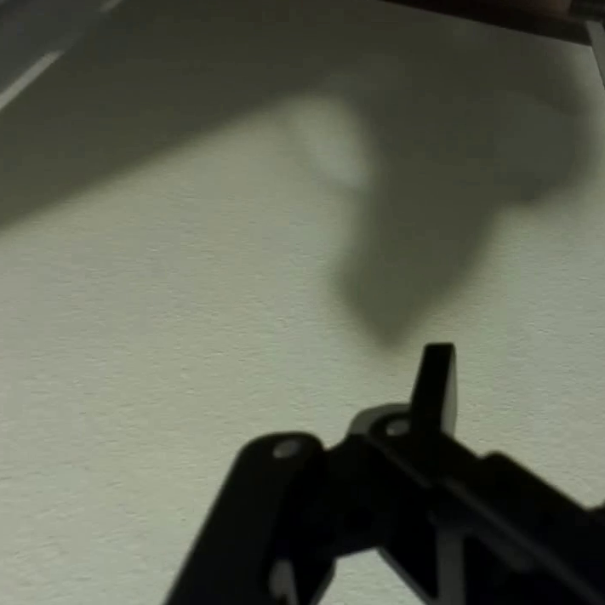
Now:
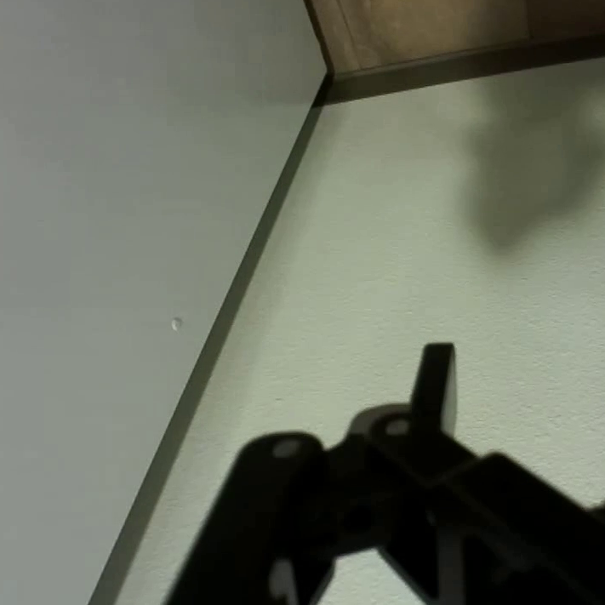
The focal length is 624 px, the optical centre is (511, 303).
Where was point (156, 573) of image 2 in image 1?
out of view
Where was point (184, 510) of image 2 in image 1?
out of view
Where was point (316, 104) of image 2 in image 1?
out of view
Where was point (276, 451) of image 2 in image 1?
on the gripper
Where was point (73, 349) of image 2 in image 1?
out of view
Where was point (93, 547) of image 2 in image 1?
out of view
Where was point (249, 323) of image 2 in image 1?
out of view
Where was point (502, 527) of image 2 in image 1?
on the gripper
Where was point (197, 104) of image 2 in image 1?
out of view
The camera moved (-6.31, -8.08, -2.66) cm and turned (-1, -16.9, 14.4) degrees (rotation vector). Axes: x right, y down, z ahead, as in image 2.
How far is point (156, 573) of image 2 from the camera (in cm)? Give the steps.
In image 1: out of view, so can't triangulate
Depth by eye ≈ 51.3 cm
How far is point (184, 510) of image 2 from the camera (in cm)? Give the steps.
In image 1: out of view, so can't triangulate
Depth by eye ≈ 55.3 cm
